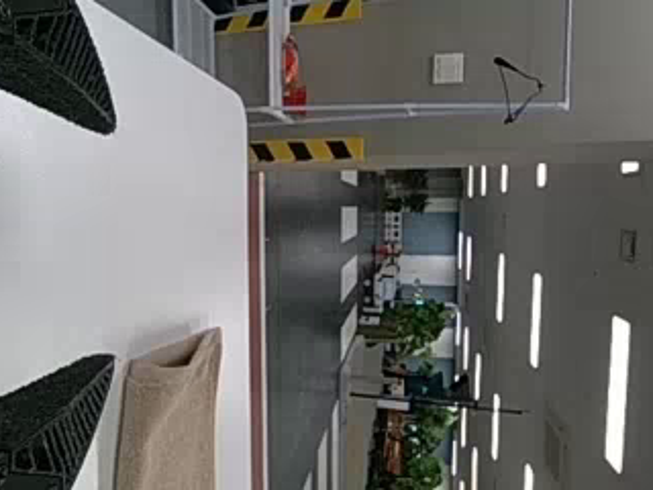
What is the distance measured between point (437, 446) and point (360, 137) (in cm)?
1170.2

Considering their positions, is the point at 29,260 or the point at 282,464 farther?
the point at 282,464

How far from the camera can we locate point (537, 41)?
6.180 ft

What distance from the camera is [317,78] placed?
81.38 inches

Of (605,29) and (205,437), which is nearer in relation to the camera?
(205,437)

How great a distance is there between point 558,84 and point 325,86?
3.196 feet

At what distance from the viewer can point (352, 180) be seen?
7830 mm

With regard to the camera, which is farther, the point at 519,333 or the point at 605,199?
the point at 519,333

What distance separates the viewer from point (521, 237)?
719.1cm

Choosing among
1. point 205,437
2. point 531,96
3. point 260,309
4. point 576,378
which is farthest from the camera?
point 576,378

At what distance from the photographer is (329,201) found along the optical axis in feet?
19.268

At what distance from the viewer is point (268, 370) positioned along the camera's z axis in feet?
11.393

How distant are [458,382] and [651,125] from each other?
17.878 ft

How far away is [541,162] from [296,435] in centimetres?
328.1

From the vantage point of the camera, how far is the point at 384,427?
464.41 inches

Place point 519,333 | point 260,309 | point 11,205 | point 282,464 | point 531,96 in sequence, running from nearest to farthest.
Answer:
point 11,205
point 531,96
point 260,309
point 282,464
point 519,333

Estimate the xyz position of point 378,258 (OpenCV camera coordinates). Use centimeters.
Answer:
(127.8, 33.5, 1129.9)

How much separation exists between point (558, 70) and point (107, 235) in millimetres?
2045

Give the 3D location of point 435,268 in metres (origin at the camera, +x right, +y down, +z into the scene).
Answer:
(2.669, 0.582, 11.210)

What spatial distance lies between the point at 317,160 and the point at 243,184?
1598 millimetres

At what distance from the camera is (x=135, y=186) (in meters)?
0.345

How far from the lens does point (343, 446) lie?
6891mm

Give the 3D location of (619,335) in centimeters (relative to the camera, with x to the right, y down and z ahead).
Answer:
(236.3, 73.8, 376.7)
